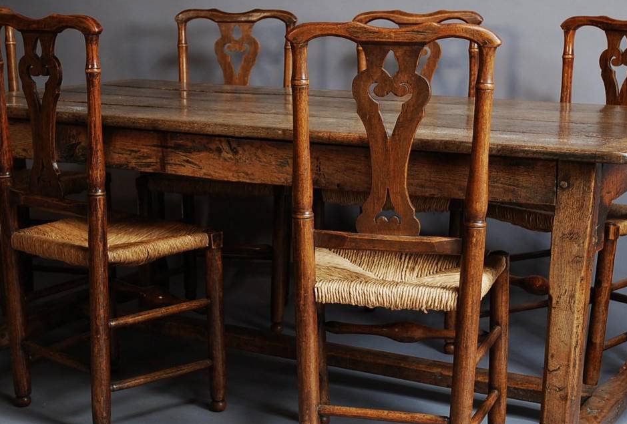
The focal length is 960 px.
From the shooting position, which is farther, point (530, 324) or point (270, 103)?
point (530, 324)

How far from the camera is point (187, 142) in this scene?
2.72 meters

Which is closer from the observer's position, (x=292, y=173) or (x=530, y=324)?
(x=292, y=173)

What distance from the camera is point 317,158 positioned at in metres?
2.53

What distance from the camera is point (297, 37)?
2212 millimetres

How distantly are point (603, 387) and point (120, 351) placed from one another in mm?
1648

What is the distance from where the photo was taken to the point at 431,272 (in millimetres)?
2451

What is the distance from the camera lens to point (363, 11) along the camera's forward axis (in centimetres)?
417

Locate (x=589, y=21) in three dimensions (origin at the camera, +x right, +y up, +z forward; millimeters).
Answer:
(994, 686, 3476)

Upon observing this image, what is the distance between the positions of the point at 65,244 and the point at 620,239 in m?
2.26

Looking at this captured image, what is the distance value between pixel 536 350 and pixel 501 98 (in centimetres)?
96

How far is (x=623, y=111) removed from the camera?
302cm

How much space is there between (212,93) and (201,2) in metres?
1.14

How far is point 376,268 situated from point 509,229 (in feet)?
5.45

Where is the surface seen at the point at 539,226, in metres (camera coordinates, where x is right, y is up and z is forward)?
(0.69, -0.05, 2.96)

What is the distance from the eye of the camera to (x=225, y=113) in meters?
2.87

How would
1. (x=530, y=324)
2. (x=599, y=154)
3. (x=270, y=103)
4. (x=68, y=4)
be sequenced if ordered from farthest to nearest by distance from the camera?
(x=68, y=4) > (x=530, y=324) > (x=270, y=103) > (x=599, y=154)

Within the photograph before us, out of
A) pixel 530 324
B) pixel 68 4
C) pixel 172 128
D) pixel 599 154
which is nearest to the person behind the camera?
pixel 599 154

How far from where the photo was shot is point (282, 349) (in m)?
3.19

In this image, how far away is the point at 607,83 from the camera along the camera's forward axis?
3516 millimetres

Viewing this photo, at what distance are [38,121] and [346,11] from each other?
1.85 metres

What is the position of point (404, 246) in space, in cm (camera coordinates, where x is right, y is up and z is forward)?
(21, -8, 224)

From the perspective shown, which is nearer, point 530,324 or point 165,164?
point 165,164
